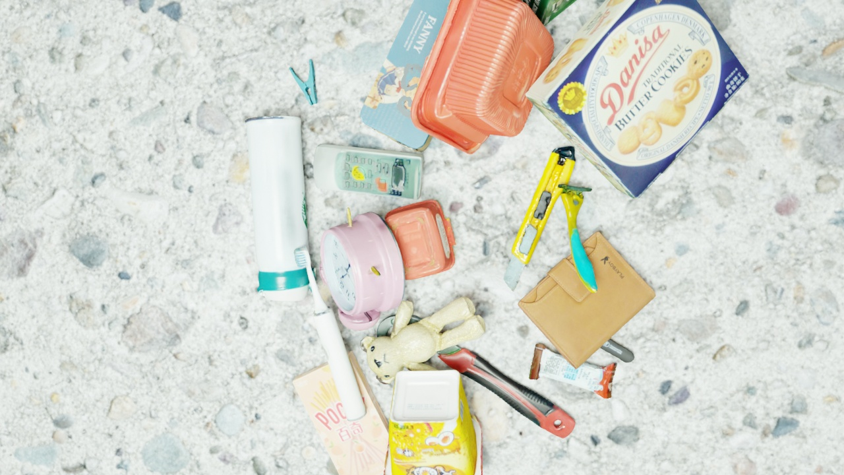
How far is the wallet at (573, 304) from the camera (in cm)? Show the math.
Opposite edges: (545, 336), (626, 261)
Real span parallel to the image plane ≈ 13.2 cm
Apparent span = √((626 − 545)² + (336 − 261)²) = 110 px
Focal length ≈ 610 px
Distance = focal length × real span ÷ apparent span = 610 × 13.2 ÷ 110 = 73.2 cm
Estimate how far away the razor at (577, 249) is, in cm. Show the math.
Opposite edges: (575, 185), (592, 292)
Real span parallel to the image plane ≈ 12.5 cm
Apparent span = √((592 − 575)² + (292 − 185)²) = 108 px
Distance = focal length × real span ÷ apparent span = 610 × 12.5 ÷ 108 = 70.6 cm
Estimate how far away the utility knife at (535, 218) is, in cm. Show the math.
Opposite edges: (569, 146), (509, 286)
Real span parallel to the image plane ≈ 18.4 cm
Apparent span = √((569 − 509)² + (286 − 146)²) = 152 px
Distance = focal length × real span ÷ apparent span = 610 × 18.4 ÷ 152 = 73.8 cm
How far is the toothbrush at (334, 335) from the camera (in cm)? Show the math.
Opposite edges: (299, 248), (358, 420)
Real span parallel to the image plane ≈ 22.1 cm
Apparent span = √((358 − 299)² + (420 − 248)²) = 182 px
Distance = focal length × real span ÷ apparent span = 610 × 22.1 ÷ 182 = 74.1 cm
